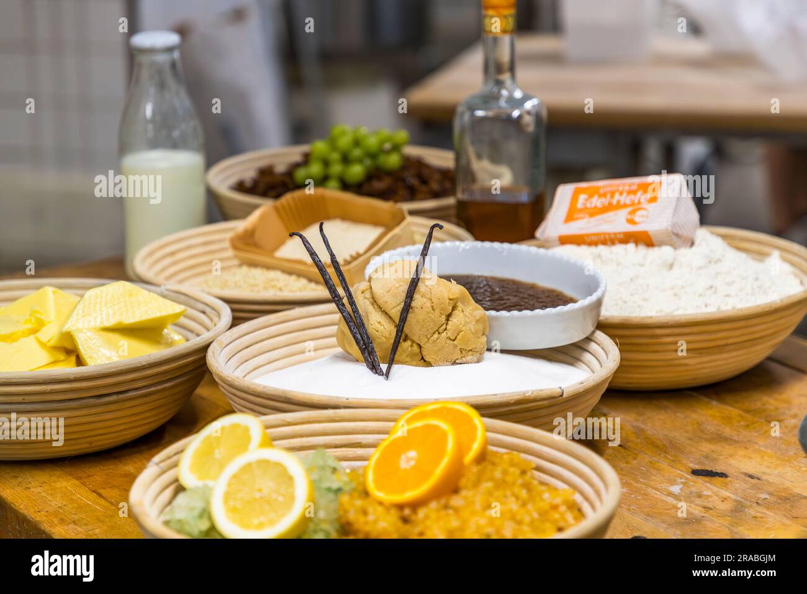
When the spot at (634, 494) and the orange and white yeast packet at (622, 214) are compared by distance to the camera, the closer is the spot at (634, 494).
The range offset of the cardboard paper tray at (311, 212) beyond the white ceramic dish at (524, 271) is 16 cm.
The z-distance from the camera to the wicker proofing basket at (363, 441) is 78 cm.
